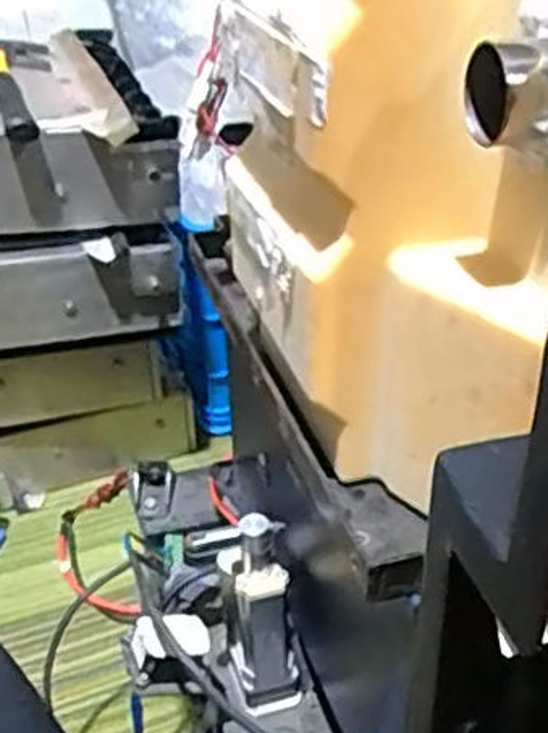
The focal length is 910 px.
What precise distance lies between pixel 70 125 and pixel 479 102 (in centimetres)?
58.0

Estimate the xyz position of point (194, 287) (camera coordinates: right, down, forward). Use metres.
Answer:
(-0.085, -0.080, 1.055)

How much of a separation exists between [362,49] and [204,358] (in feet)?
2.500

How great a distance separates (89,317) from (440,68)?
0.608 meters

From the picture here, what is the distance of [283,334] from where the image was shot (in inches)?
16.67

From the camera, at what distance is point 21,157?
0.828 metres

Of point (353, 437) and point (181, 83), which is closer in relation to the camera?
point (353, 437)

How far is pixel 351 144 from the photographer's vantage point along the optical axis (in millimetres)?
359

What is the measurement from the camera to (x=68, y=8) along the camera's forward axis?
158.3 centimetres

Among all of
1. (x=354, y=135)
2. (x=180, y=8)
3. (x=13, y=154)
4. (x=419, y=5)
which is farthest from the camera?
(x=180, y=8)

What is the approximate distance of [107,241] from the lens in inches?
34.36

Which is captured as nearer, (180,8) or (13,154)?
(13,154)

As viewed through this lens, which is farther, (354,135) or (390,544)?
(390,544)

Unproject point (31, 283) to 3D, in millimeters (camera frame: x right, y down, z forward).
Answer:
(-219, -68, 878)

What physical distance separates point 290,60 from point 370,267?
7.8cm

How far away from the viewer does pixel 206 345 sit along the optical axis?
3.537 ft

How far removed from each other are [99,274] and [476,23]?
61.2 centimetres

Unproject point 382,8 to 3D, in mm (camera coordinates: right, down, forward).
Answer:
(37, -114, 328)

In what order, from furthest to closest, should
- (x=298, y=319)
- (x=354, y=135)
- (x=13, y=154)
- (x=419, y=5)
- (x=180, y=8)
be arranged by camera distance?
(x=180, y=8)
(x=13, y=154)
(x=298, y=319)
(x=354, y=135)
(x=419, y=5)

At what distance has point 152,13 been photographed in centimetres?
153.4

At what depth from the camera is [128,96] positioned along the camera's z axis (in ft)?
2.943

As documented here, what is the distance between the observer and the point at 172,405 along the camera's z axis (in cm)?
104.9

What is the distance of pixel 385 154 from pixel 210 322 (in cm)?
71.6
